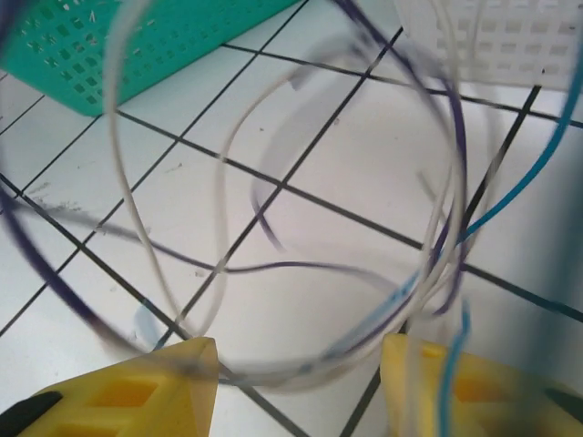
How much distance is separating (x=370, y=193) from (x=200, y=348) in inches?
5.49

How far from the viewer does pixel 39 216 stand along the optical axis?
26.5cm

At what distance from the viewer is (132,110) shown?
300mm

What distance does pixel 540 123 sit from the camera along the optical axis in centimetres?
19.0

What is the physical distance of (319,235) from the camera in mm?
193

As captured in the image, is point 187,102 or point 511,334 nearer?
point 511,334

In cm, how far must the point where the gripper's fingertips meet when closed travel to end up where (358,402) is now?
7.3

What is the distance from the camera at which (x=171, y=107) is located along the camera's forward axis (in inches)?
11.33

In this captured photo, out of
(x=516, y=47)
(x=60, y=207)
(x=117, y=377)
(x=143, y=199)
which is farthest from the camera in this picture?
(x=60, y=207)

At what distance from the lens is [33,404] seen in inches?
2.41

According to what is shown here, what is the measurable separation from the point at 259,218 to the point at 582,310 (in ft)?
0.51

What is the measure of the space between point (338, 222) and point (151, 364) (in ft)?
0.44

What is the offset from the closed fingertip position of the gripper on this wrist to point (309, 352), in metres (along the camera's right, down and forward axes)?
(0.006, 0.025, 0.071)

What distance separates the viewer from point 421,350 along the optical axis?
0.08 m

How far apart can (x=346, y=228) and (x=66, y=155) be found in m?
0.25

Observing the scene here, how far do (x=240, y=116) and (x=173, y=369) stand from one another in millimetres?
214

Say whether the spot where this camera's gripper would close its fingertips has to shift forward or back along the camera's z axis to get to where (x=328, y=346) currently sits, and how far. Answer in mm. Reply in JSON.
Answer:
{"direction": "forward", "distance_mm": 70}

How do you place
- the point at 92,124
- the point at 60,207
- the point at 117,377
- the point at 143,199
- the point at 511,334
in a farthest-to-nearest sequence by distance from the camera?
the point at 92,124, the point at 60,207, the point at 143,199, the point at 511,334, the point at 117,377

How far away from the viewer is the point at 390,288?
16.9cm

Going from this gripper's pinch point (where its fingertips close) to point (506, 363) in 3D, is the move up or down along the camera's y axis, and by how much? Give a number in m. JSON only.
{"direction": "down", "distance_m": 0.022}

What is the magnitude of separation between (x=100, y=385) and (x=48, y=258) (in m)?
0.21

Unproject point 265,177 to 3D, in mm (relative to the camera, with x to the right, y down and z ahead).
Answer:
(-16, -28, 224)

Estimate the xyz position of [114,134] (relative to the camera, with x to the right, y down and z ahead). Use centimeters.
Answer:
(-14.4, -7.2, 29.1)

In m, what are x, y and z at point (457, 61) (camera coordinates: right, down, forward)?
(0.093, -0.090, 0.199)

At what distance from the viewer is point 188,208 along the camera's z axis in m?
0.23

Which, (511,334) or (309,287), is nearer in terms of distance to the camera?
(511,334)

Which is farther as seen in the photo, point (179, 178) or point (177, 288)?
point (179, 178)
